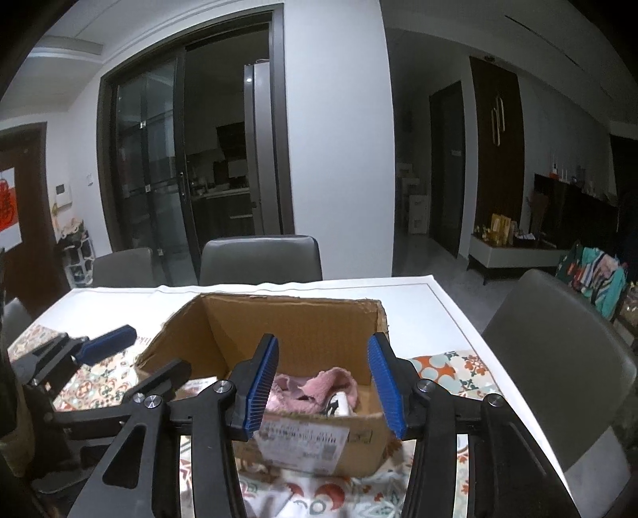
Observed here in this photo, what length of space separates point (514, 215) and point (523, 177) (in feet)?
1.440

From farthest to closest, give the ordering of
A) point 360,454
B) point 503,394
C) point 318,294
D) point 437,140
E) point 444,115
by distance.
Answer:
point 437,140 → point 444,115 → point 318,294 → point 503,394 → point 360,454

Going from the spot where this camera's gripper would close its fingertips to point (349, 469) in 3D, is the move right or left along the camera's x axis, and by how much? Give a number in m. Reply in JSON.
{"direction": "right", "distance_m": 0.026}

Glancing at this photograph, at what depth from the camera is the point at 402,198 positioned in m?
3.279

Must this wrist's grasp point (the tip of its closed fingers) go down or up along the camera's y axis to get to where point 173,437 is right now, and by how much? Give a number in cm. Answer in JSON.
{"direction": "down", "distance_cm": 1.9}

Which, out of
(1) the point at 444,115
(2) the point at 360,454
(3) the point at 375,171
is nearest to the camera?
(2) the point at 360,454

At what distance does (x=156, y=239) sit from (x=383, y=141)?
1693 mm

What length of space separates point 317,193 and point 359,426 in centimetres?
130.3

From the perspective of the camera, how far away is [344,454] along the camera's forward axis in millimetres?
164

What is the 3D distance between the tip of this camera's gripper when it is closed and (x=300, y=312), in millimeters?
151

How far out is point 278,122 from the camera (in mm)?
1152

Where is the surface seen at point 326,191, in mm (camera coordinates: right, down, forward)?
(21, -463, 1311)

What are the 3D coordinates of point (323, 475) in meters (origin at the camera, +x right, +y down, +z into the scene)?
(0.002, 0.224, 0.206)

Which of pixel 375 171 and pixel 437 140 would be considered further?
pixel 437 140

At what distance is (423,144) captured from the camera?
2956 mm

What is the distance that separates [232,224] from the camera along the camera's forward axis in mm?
3306

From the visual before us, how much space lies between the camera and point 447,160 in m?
2.547

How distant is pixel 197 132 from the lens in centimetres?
285.5

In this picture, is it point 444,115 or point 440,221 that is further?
point 440,221

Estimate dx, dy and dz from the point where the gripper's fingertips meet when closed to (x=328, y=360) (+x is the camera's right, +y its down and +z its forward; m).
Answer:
(0.007, 0.075, 0.175)

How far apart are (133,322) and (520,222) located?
10.337 feet

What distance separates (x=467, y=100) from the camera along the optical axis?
1.697 m

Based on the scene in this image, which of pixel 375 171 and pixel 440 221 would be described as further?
pixel 440 221

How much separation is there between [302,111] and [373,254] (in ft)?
3.061

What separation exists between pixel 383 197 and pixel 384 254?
35.1 cm

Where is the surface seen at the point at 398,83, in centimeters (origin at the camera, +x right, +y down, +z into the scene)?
(107.1, -269.0, 257.4)

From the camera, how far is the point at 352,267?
150.6 cm
